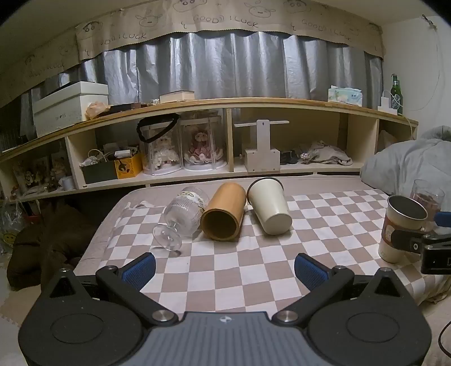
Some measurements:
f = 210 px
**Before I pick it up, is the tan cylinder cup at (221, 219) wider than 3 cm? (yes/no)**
yes

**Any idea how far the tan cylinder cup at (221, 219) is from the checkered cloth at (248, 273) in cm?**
13.7 cm

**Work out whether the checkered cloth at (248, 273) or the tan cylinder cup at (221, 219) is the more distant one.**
the tan cylinder cup

